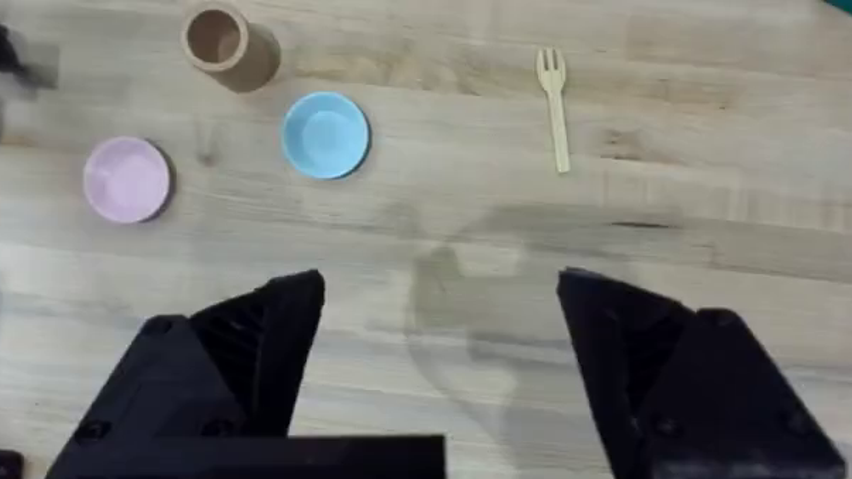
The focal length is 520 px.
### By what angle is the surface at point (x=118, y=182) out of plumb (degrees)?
88

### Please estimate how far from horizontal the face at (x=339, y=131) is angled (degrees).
5

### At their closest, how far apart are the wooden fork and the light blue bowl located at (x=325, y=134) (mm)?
160

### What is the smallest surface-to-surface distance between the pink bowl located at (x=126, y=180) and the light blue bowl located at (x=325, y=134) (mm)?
107

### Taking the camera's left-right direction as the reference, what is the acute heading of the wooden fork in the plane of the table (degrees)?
87

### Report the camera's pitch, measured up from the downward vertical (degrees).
2

